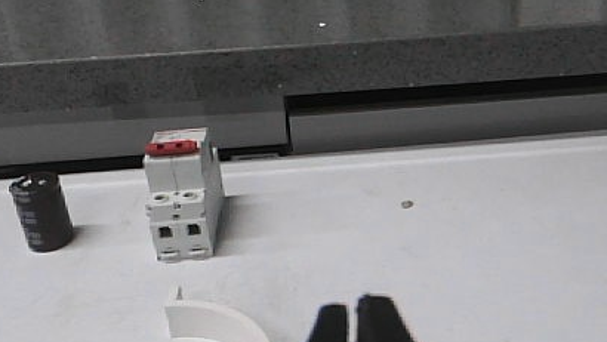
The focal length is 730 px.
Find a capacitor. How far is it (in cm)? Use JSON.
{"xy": [37, 193], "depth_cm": 47.2}
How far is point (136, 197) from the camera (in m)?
0.55
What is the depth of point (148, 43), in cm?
56.3
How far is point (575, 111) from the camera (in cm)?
59.9
